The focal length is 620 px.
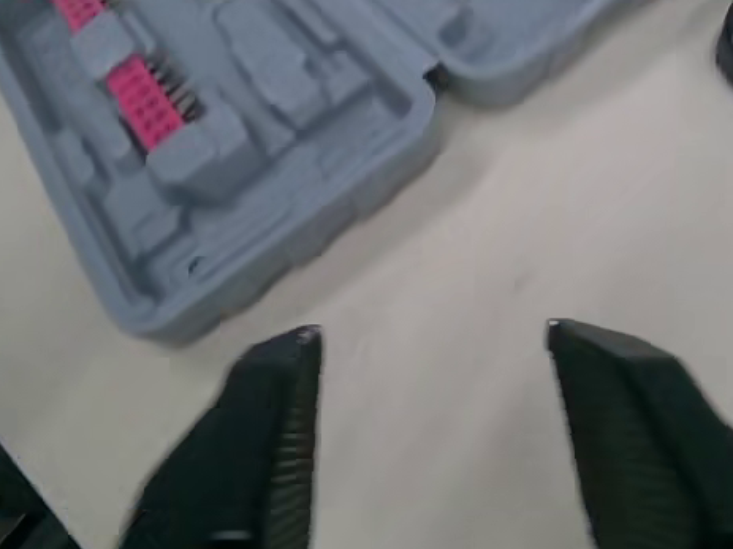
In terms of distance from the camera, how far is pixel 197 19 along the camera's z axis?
260mm

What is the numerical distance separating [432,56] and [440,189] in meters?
0.043

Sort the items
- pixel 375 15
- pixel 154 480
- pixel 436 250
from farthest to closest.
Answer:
pixel 375 15, pixel 436 250, pixel 154 480

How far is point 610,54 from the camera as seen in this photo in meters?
0.205

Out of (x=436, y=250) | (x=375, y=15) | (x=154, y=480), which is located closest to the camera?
(x=154, y=480)

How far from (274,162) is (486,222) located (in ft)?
0.252

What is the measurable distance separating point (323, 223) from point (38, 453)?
11.2cm

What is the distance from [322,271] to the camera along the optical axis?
194 mm

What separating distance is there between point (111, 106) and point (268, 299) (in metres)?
0.110

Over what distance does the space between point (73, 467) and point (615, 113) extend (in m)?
0.199

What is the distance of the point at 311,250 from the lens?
19.1cm

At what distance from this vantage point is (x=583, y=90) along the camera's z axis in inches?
7.91

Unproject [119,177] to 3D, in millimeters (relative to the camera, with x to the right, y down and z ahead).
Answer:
(-89, -35, 224)

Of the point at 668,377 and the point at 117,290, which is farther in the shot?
the point at 117,290

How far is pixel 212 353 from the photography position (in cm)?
19.1

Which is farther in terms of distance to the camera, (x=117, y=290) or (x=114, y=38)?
(x=114, y=38)

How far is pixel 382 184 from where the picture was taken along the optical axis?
7.41 inches

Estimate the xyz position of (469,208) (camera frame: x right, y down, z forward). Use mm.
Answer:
(32, -21, 193)

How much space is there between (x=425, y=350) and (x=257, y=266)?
0.055 metres

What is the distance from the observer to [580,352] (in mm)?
90

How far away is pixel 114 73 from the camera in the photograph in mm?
236

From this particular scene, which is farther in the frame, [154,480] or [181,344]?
[181,344]

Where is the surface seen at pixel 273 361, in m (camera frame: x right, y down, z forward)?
(-0.012, 0.011, 0.081)
